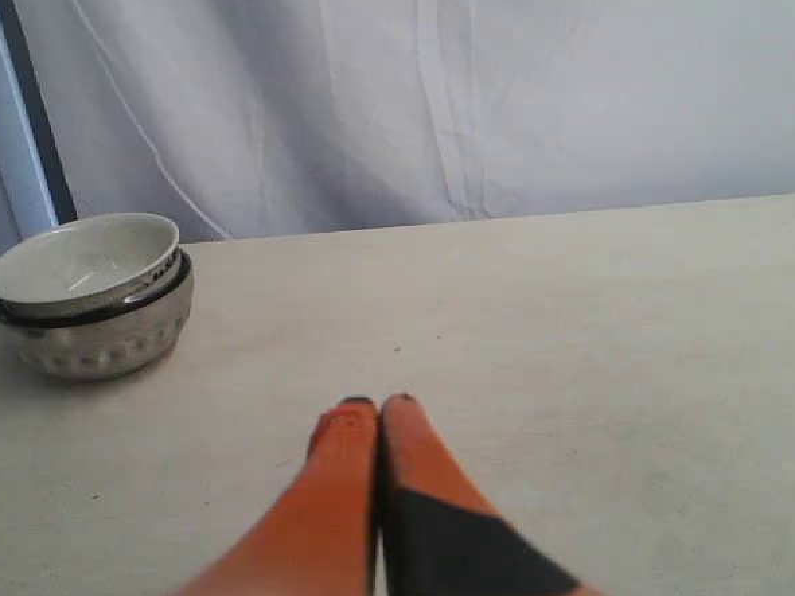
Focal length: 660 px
Q: Which way is the metal bowl at <92, 339> from the gripper, left or right?
A: left
Q: Forward distance along the approach axis, fingertips to the metal bowl at <92, 339>? I need it in m.
A: 0.284 metres
